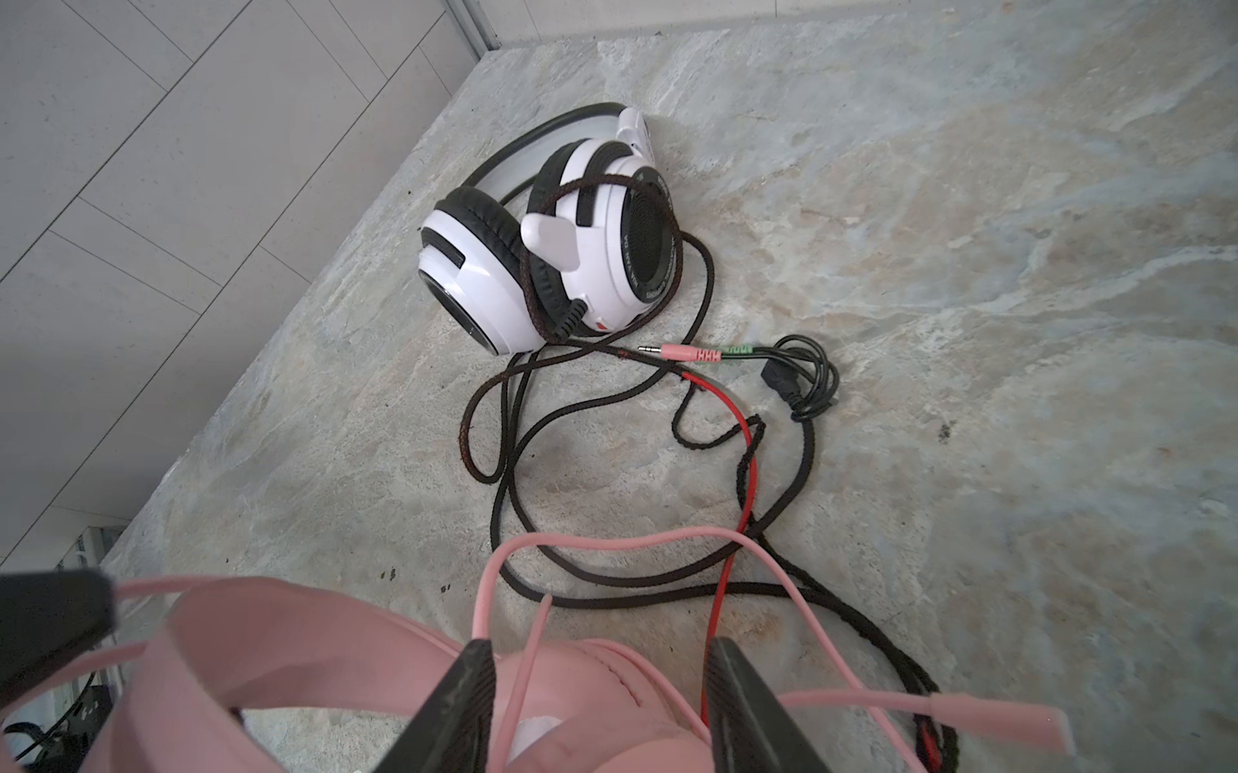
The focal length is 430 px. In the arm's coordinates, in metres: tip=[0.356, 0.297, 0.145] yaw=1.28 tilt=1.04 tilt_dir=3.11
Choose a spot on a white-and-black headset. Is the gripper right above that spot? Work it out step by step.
White-and-black headset: pixel (603, 245)
Where the gripper would land: (705, 673)
Offset right in the picture ≈ -0.012 m
Offset up in the picture ≈ 0.175 m
Picture right, in the arm's axes = (cos(yaw), sin(yaw)) = (cos(1.28), sin(1.28)) = (0.287, 0.958)
Picture up, in the arm's axes = (-sin(yaw), cos(yaw)) = (-0.958, 0.287)
Move = offset right * picture right + offset up * picture up = -0.012 * (0.287, 0.958) + 0.175 * (-0.958, 0.287) = (-0.171, 0.039) m
Target = tip + move = (0.356, 0.297) + (-0.171, 0.039) = (0.185, 0.336) m
Distance to move = sqrt((-0.171)^2 + 0.039^2) = 0.175 m
Lined up (within 0.02 m)? 0.175 >= 0.02, so no
